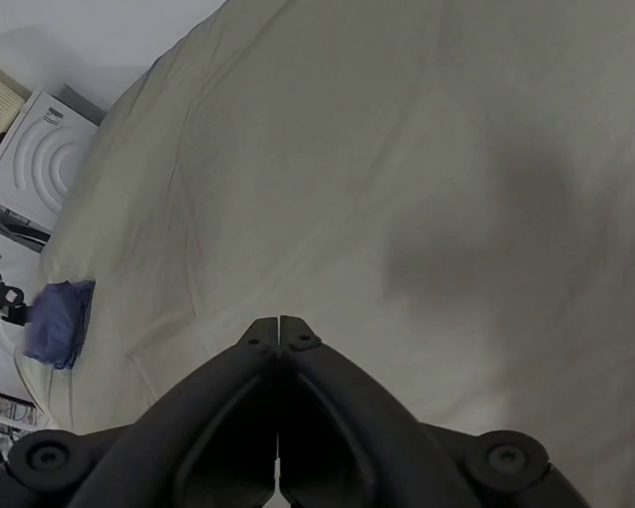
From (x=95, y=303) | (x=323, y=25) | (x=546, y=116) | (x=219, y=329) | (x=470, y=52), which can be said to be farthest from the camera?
(x=95, y=303)

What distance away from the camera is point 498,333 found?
0.521 ft

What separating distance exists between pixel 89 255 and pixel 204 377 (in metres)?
0.628

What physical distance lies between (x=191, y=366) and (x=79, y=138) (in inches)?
54.12

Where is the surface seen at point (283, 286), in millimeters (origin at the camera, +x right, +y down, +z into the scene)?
(-25, 25, 254)

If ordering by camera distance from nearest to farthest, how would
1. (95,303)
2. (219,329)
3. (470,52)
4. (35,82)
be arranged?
(470,52) < (219,329) < (95,303) < (35,82)

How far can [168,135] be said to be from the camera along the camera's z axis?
507 mm

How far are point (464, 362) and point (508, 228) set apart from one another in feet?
0.246

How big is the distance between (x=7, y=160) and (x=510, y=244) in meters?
1.472

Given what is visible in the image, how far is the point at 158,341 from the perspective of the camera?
0.324 metres

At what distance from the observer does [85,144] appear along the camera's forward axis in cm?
115.8

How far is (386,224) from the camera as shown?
219 mm

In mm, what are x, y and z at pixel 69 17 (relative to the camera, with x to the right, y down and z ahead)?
(-951, -863, 804)

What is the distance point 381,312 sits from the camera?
0.203 metres

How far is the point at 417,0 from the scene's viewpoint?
261 mm

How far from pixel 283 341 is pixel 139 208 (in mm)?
472

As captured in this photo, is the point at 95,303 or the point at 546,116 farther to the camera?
the point at 95,303

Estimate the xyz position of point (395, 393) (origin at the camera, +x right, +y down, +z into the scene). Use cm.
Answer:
(4.5, 8.0, 18.0)

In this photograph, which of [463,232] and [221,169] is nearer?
[463,232]

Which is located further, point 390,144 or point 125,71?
point 125,71

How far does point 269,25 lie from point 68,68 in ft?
4.148

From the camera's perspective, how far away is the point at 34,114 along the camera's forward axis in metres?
0.953

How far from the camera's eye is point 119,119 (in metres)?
0.890
